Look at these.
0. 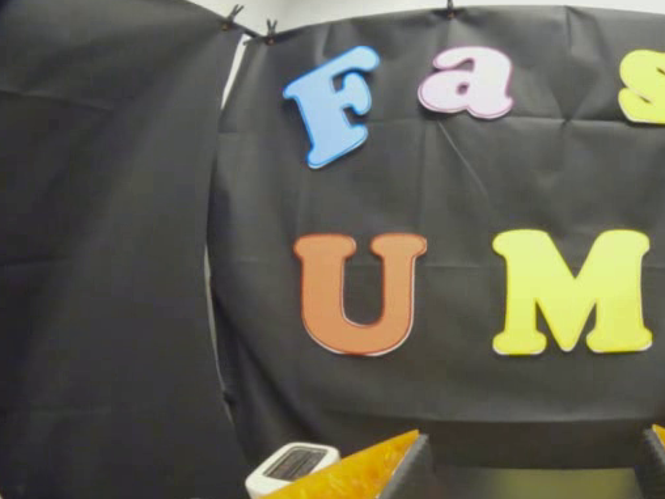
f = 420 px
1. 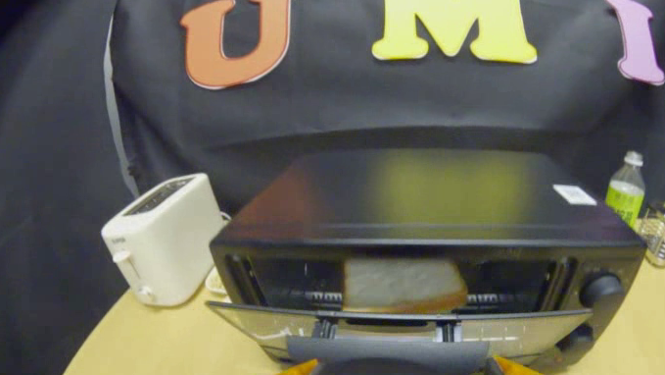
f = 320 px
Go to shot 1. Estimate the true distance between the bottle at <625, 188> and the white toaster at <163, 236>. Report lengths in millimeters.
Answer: 706
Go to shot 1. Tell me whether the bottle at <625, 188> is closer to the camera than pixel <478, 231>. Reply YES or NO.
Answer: NO.
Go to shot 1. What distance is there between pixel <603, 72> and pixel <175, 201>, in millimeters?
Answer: 949
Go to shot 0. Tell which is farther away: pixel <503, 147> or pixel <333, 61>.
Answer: pixel <333, 61>
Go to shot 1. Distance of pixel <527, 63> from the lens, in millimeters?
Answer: 572
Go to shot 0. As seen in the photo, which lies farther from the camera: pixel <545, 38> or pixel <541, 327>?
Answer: pixel <545, 38>
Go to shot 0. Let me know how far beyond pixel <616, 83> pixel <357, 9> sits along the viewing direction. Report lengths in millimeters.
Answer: 495
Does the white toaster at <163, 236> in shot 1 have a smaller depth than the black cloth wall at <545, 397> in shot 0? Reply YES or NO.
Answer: YES.
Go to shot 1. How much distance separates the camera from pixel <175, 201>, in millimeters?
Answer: 428
